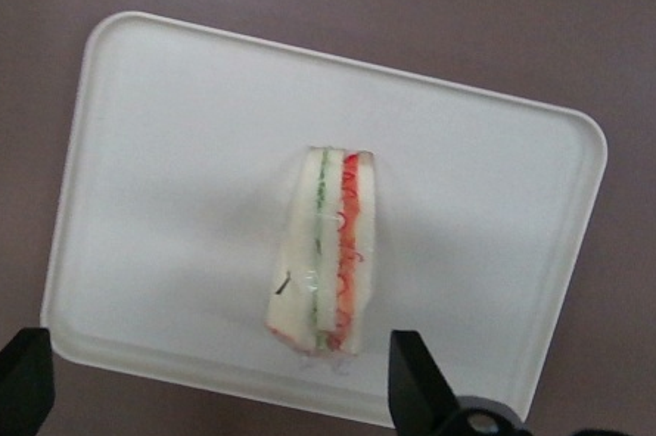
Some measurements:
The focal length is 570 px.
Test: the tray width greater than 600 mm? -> No
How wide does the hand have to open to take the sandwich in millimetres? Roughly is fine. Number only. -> 68
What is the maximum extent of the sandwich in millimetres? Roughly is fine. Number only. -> 152
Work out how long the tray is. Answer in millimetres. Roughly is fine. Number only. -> 383
